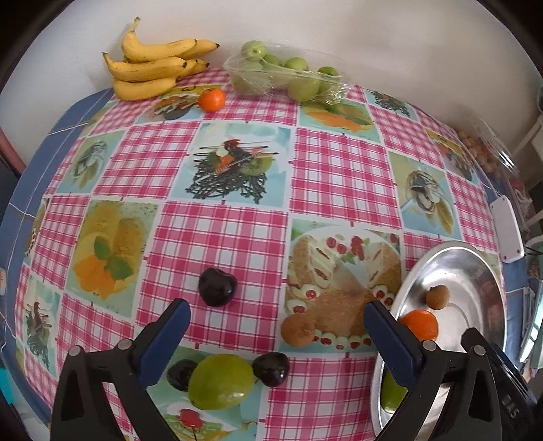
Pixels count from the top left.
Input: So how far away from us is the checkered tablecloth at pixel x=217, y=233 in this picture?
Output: Around 17.8 centimeters.
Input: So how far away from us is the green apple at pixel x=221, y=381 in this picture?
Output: Around 10.0 centimeters.
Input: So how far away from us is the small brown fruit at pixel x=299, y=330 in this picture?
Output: Around 13.3 centimeters.
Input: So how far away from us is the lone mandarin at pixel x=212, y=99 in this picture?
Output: Around 21.4 centimeters.
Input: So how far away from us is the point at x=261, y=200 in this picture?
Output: Around 19.4 centimeters.
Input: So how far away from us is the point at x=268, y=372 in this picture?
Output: Around 12.3 centimeters.
